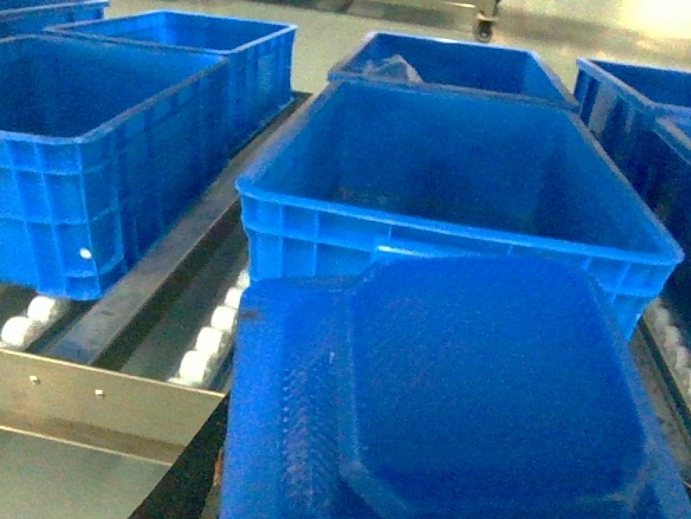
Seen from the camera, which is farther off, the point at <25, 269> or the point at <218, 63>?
The point at <218, 63> is more distant.

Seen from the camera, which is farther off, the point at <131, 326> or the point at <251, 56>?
The point at <251, 56> is more distant.

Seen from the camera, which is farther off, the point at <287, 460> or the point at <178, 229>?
The point at <178, 229> is more distant.

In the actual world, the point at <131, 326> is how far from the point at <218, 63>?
It comes to 17.4 inches.

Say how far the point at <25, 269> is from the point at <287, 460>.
~21.6 inches

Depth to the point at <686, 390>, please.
Somewhere near 20.3 inches.

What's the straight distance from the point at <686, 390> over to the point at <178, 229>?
About 21.4 inches, straight-line.

